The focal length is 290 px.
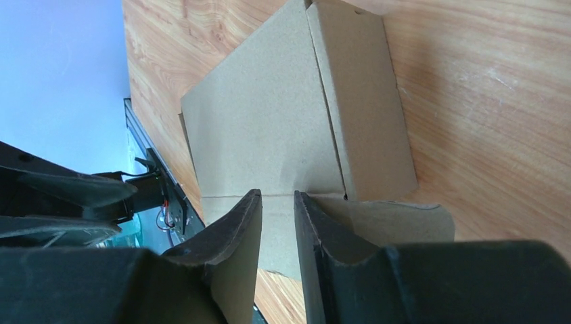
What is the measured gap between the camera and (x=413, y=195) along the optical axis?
0.509 feet

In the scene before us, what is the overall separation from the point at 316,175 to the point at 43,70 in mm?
704

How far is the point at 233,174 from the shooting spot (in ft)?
0.640

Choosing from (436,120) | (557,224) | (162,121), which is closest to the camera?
(557,224)

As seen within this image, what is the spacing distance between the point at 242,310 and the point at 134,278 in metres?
0.061

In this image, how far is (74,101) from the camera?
2.111ft

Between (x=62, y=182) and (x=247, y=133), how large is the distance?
6.10 inches

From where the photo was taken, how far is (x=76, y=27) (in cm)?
57.0

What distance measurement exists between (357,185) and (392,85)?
5.9 cm

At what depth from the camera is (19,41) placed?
0.535 meters

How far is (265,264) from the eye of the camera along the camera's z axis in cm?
18.5

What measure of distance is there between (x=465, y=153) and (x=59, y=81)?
75.6 centimetres

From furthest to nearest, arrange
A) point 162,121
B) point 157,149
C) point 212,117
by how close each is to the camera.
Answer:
point 157,149 → point 162,121 → point 212,117

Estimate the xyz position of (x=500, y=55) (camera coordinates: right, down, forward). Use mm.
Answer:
(84, -42, 113)

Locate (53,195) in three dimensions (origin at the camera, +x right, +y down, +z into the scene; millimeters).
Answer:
(-186, 27, 228)

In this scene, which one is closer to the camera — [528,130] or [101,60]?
[528,130]

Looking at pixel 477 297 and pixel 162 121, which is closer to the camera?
pixel 477 297

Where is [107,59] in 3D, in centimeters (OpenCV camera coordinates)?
(-39.4, -22.7, 63.2)

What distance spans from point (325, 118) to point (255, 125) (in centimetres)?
5.4

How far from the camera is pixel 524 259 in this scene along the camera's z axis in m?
0.033

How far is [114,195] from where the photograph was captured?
230 mm

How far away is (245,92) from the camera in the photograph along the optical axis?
16.5cm

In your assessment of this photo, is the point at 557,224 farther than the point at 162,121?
No
